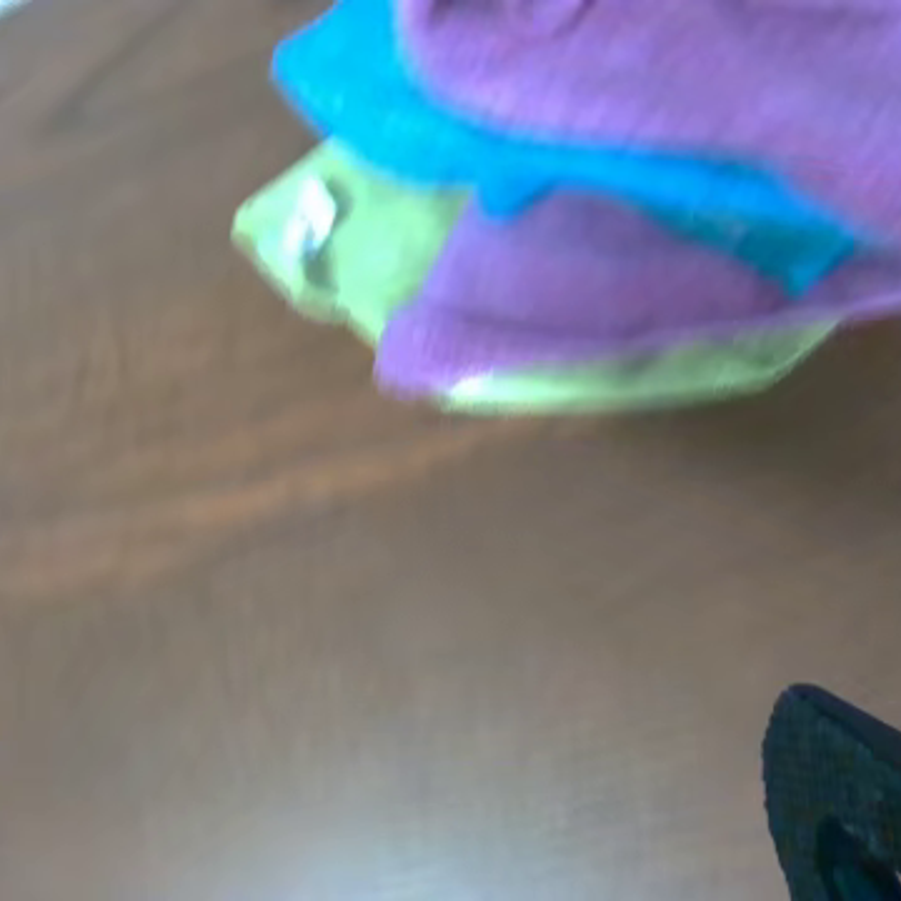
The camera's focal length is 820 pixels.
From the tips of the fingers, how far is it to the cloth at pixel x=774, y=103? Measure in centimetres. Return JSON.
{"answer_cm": 24.6}
